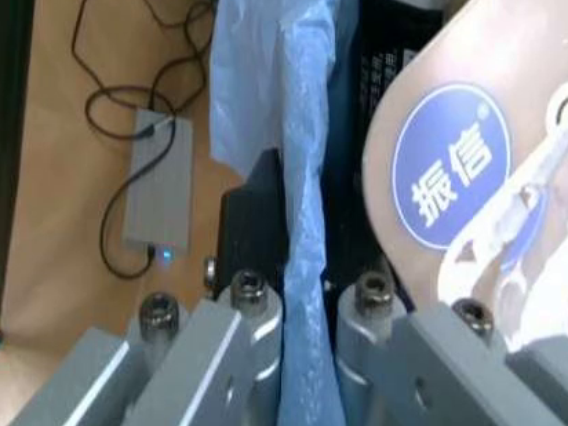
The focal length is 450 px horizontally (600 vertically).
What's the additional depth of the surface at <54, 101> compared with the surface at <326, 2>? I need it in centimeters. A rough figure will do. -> 86 centimeters.
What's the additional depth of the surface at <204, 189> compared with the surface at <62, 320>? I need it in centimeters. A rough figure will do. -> 22 centimeters.
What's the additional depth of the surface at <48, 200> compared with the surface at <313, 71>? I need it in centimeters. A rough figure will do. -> 79 centimeters.
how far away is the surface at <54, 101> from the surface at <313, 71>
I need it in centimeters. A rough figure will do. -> 102 centimeters.
